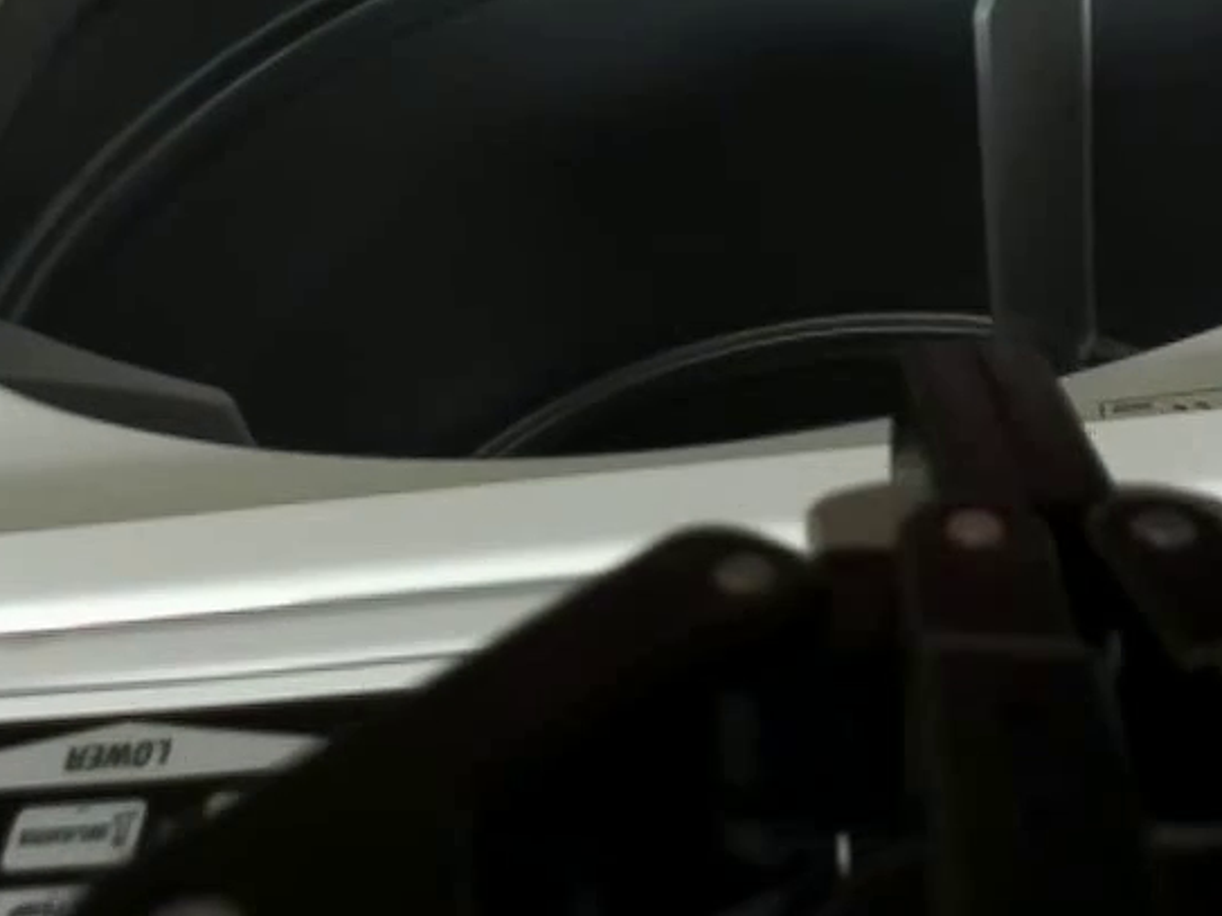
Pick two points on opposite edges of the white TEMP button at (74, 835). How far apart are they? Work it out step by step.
Real span ≈ 2.4 cm
Opposite edges: (6, 839), (139, 832)
Apparent span = sqrt((139 - 6)^2 + (839 - 832)^2) = 133 px
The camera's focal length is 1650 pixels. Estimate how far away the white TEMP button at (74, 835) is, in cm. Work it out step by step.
Depth = focal length * real span / apparent span = 1650 * 2.4 / 133 = 29.8 cm
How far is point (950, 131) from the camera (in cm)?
95.4
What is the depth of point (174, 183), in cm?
80.4
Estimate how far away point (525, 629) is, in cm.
11.5
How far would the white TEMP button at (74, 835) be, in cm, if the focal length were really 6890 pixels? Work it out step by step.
Depth = focal length * real span / apparent span = 6890 * 2.4 / 133 = 124.3 cm
